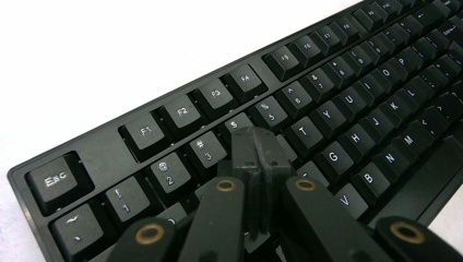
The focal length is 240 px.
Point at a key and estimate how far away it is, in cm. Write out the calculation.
Position in the image: (58, 180)
Edges: (49, 161), (69, 202)
Size in the image = sqrt((69 - 49)^2 + (202 - 161)^2) = 46 px
True size ≈ 1.8 cm
Distance = focal length * true size / size in the image = 240 * 1.8 / 46 = 9.4 cm
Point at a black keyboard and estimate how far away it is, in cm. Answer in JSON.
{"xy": [351, 87], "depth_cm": 13.7}
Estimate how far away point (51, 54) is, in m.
0.135
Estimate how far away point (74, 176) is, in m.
0.093
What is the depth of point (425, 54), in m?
0.161
